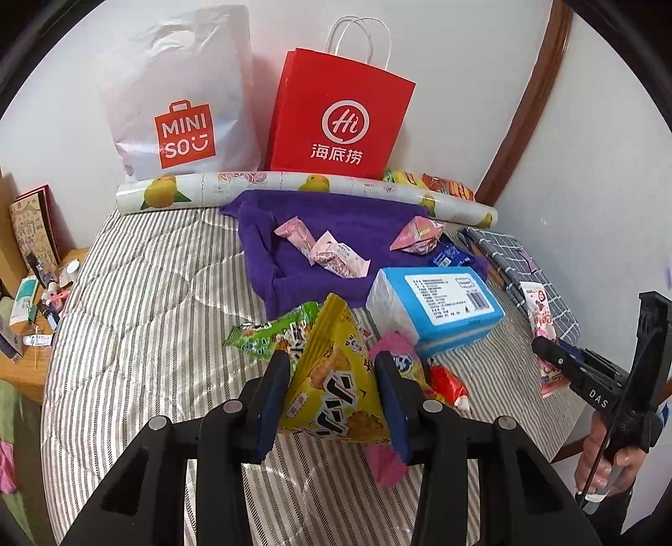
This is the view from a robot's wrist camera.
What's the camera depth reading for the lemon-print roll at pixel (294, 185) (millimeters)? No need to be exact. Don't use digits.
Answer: three hundred eighty-three millimetres
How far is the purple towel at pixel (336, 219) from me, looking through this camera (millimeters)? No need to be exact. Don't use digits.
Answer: four hundred twenty-three millimetres
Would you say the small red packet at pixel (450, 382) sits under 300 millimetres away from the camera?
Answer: yes
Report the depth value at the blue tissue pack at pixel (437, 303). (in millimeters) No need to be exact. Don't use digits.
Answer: two hundred forty-five millimetres
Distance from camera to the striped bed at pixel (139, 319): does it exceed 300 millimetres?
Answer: no
